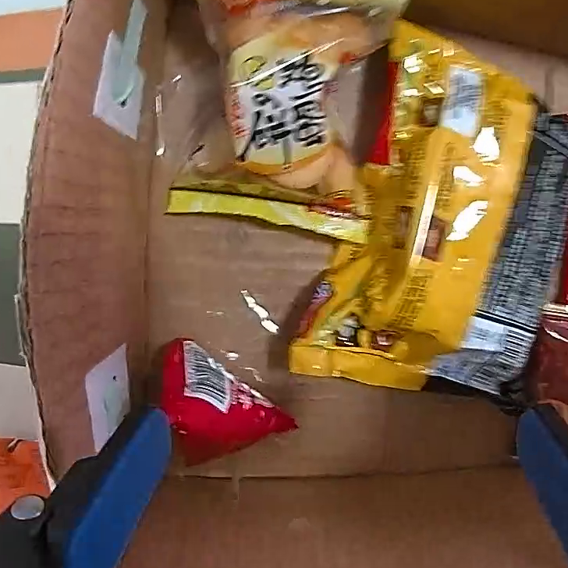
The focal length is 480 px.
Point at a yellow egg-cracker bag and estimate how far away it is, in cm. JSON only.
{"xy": [288, 30], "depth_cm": 15.7}
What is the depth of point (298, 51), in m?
0.159
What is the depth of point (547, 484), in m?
0.093
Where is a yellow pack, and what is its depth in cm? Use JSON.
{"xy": [392, 304], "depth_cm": 19.0}
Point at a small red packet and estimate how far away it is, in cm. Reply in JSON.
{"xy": [214, 410], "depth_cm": 18.1}
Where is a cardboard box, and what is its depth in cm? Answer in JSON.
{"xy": [396, 512], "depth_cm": 20.3}
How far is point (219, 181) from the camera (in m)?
0.196
